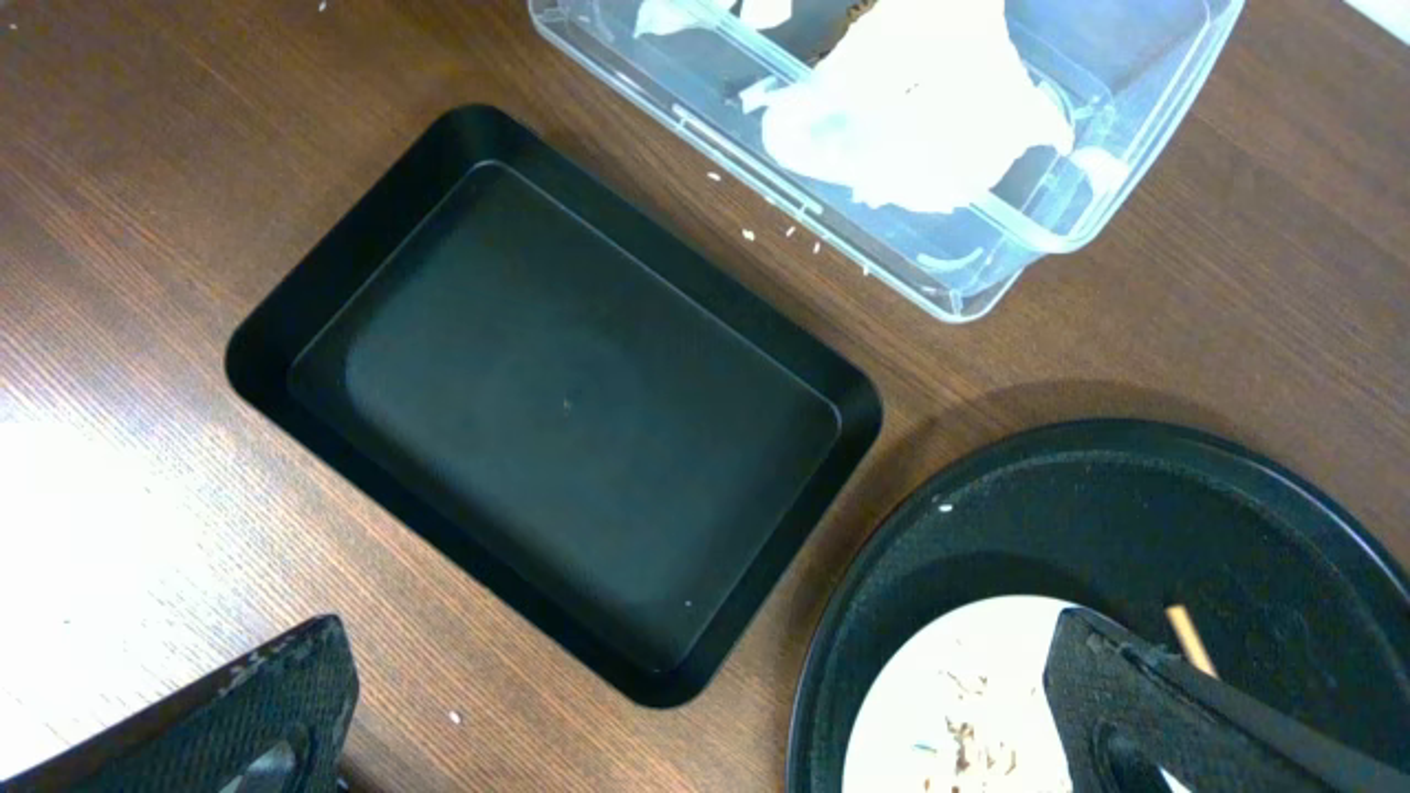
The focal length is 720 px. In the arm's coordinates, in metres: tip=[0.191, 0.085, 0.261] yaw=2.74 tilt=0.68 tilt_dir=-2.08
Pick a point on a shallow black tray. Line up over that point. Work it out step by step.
Shallow black tray: at (604, 428)
Going straight down, the gripper lands at: (654, 583)
Error right in the image ≈ -0.028 m
Error up in the image ≈ 0.078 m
Image right, in the arm's axes = (cos(yaw), sin(yaw)) = (cos(2.74), sin(2.74)) = (-0.920, 0.391)
Image up, in the arm's axes = (-sin(yaw), cos(yaw)) = (-0.391, -0.920)
Move = error right · image right + error up · image up = -0.028 · (-0.920, 0.391) + 0.078 · (-0.391, -0.920) = (-0.005, -0.083) m
Target = tip + move = (0.191, 0.085) + (-0.005, -0.083) = (0.186, 0.002) m
Length of the move = √((-0.005)² + (-0.083)²) = 0.083 m
Lined up before moving (within 0.02 m)? 0.083 ≥ 0.02, so no
